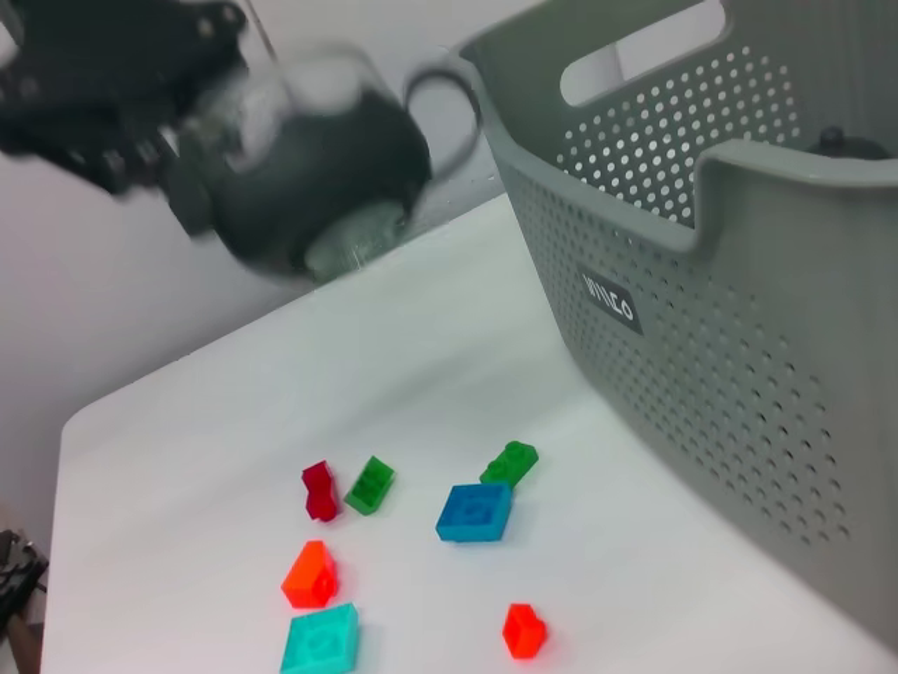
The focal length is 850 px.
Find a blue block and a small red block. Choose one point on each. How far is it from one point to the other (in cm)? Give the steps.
Blue block: at (474, 513), depth ≈ 42.4 cm
Small red block: at (525, 632), depth ≈ 35.1 cm
Offset in the image plane ≈ 3.9 cm
Depth offset = 42.4 - 35.1 = 7.3 cm
Distance = √(offset in the image plane² + depth offset²) = √(3.9² + 7.3²) = 8.3 cm
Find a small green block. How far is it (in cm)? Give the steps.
Location: (369, 490)
Edge pixels: (357, 510), (385, 465)
Size in pixels = √((385 - 357)² + (510 - 465)²) = 53 px
Real size ≈ 3.1 cm
Depth = focal length · real size / size in pixels = 850 · 3.1 / 53 = 49.7 cm
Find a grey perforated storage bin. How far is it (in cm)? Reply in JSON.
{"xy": [727, 309], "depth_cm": 26.9}
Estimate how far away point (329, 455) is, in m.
0.544
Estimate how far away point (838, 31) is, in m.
0.504
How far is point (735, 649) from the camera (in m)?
0.325
